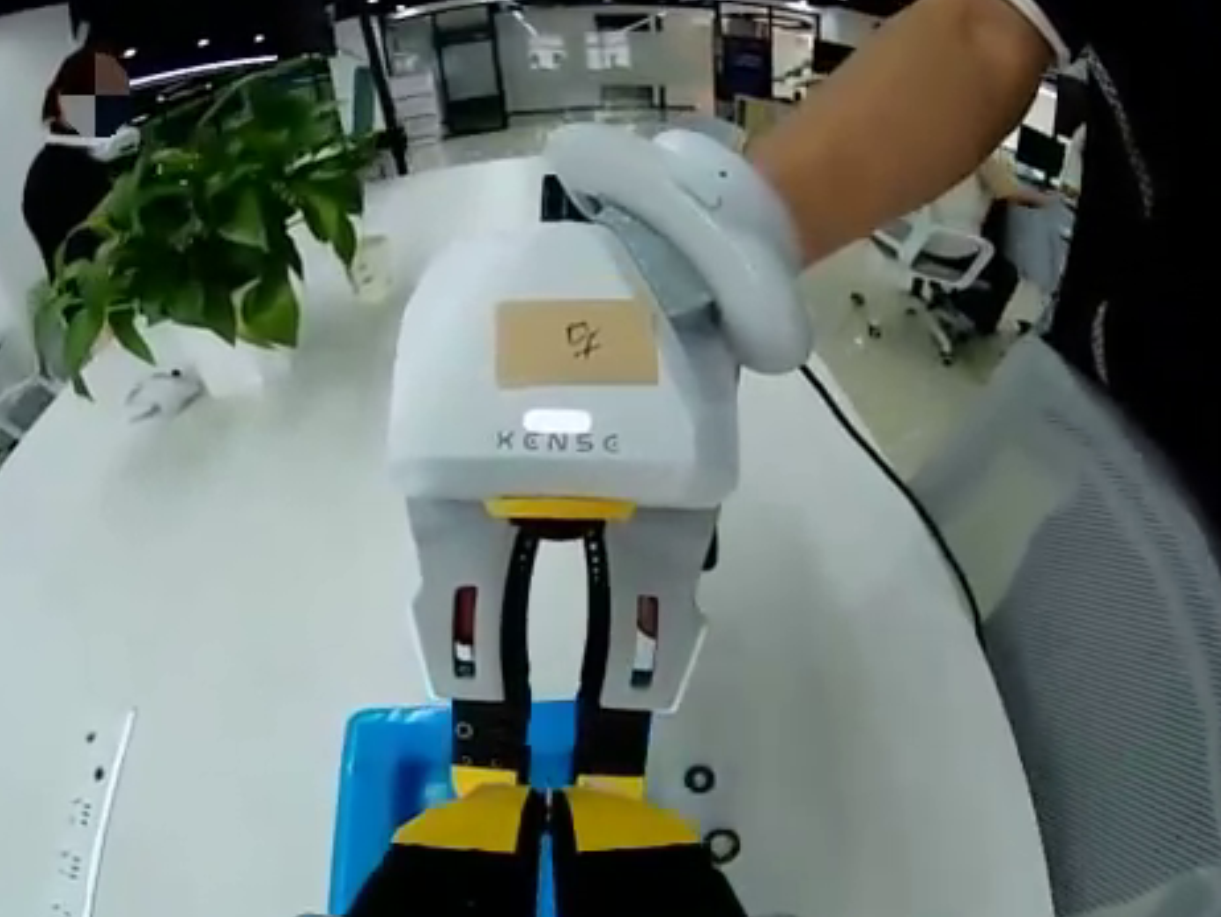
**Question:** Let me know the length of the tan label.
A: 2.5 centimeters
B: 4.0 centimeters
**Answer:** A

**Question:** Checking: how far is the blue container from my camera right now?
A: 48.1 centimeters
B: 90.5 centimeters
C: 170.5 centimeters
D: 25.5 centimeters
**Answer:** D

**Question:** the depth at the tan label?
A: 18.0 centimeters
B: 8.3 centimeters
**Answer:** B

